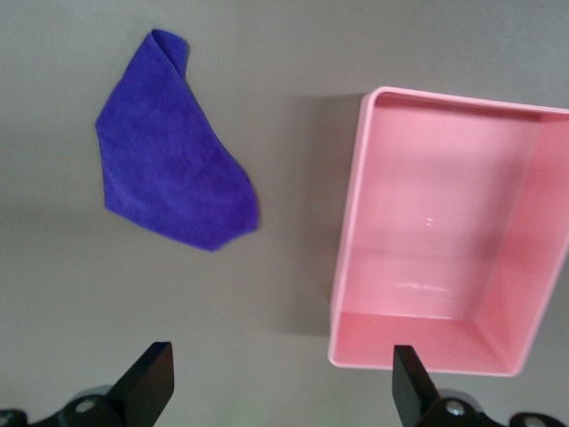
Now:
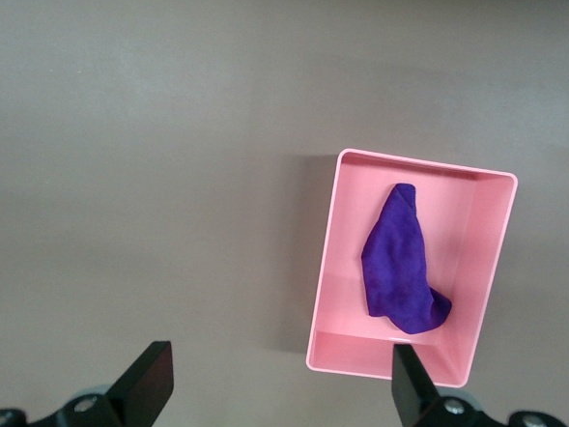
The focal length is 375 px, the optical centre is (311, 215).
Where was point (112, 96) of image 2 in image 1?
[41, 18]
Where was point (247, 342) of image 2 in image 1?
[257, 326]
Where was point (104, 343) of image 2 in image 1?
[88, 336]
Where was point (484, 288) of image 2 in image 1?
[555, 261]
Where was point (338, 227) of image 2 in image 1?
[364, 188]
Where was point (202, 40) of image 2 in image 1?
out of view
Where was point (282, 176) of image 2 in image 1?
[290, 124]
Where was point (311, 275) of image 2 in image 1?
[331, 248]
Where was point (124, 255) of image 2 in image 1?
[95, 235]
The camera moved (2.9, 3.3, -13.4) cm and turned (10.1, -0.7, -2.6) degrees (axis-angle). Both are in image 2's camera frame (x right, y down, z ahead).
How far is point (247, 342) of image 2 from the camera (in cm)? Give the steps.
In image 1: (257, 326)
Lens distortion: small
Corrected for the turn = (257, 326) rotated by (-10.1, 0.7, 2.6) degrees = (251, 400)
Shift in y = 400 - 342 = 58 px
Pixels from centre = 400 - 215 = 185 px
Depth = (focal length * move down - pixels from centre * move ahead) / shift = (375 * 3.3 - 185 * (-13.4)) / 58 = (1237.5 - (-2479)) / 58 = 3716.5 / 58 = 64.1 cm
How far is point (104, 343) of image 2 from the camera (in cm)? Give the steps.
In image 1: (88, 336)
Lens distortion: small
Corrected for the turn = (88, 336) rotated by (-10.1, 0.7, 2.6) degrees = (71, 402)
Shift in y = 402 - 343 = 59 px
Pixels from centre = 402 - 215 = 187 px
Depth = (focal length * move down - pixels from centre * move ahead) / shift = (375 * 3.3 - 187 * (-13.4)) / 59 = (1237.5 - (-2505.8)) / 59 = 3743.3 / 59 = 63.4 cm
